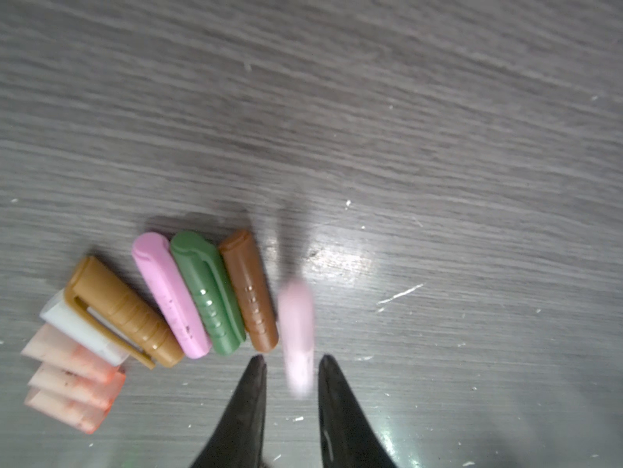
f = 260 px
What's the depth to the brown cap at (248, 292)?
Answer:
around 10 cm
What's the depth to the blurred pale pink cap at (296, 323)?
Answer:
around 12 cm
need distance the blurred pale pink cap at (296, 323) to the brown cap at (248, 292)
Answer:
around 3 cm
